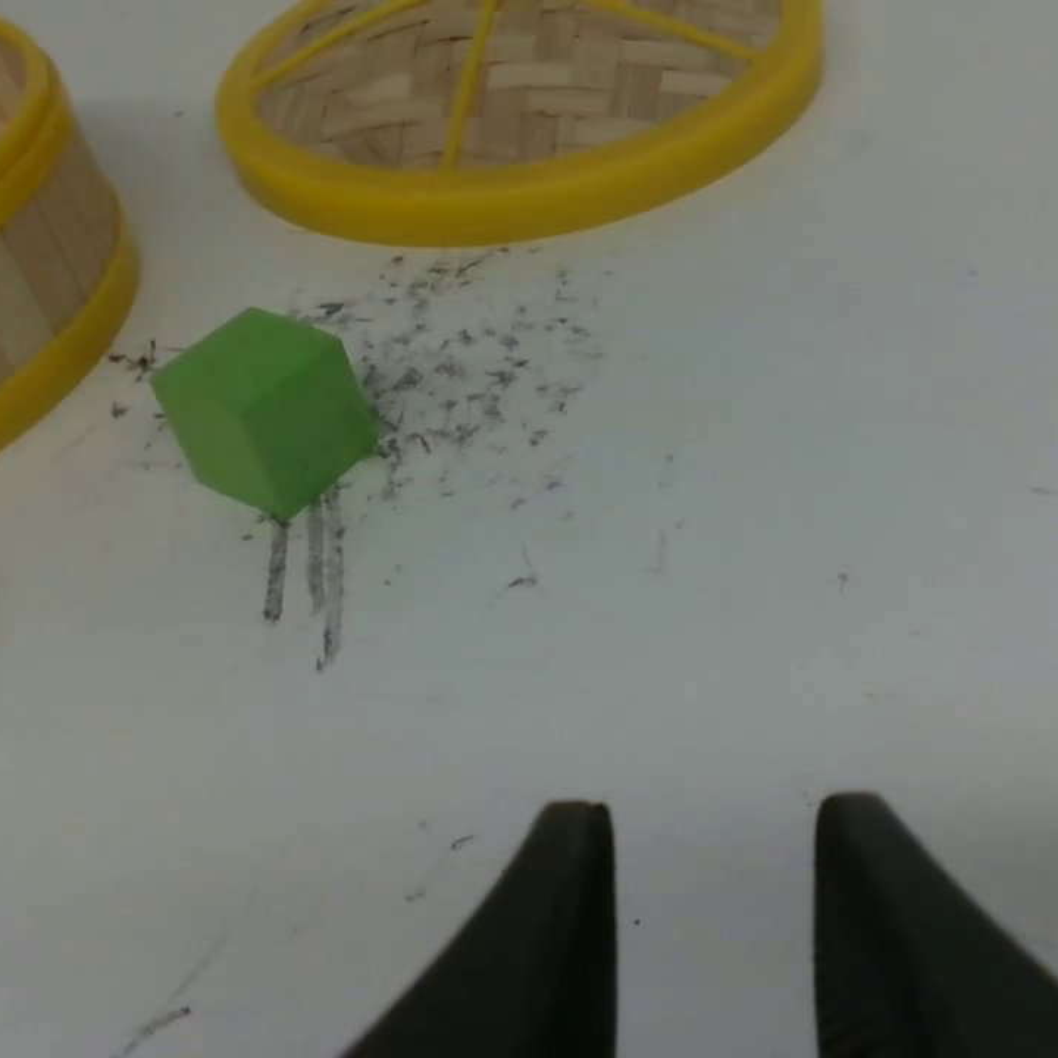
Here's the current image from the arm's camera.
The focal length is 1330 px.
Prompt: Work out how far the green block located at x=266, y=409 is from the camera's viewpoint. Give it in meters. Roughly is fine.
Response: It's about 0.32 meters away.

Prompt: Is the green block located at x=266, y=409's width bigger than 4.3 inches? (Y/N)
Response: N

